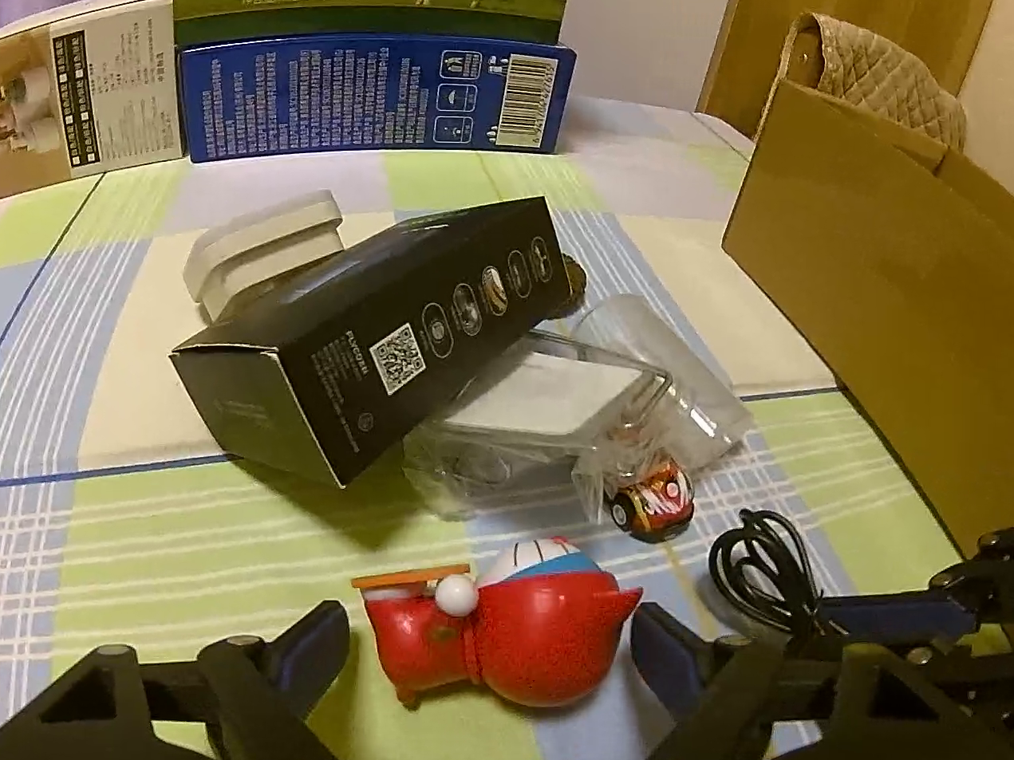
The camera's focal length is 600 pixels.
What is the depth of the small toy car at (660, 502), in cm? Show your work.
Actual size ~ 3.1 cm
Opposite edges: (619, 529), (691, 483)
Size in the image = sqrt((691 - 619)**2 + (529 - 483)**2) = 85 px
Distance from the camera = focal length * actual size / size in the image = 600 * 3.1 / 85 = 21.9 cm
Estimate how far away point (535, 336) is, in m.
0.22
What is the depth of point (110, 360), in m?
0.23
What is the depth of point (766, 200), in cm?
31.3
